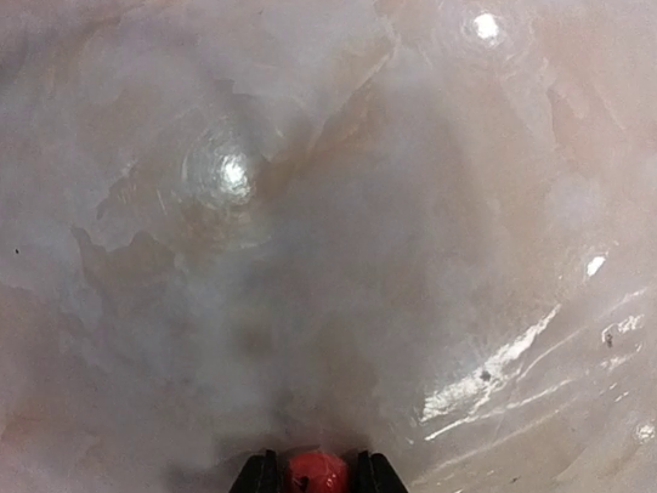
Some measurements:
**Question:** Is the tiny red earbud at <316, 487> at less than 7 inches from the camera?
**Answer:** yes

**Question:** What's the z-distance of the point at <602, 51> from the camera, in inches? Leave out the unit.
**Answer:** 3

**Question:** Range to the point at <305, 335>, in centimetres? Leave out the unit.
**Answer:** 9

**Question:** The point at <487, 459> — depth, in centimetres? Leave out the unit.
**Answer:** 10

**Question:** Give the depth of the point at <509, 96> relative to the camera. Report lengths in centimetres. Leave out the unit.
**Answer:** 8

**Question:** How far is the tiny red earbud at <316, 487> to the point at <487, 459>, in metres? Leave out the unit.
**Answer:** 0.05

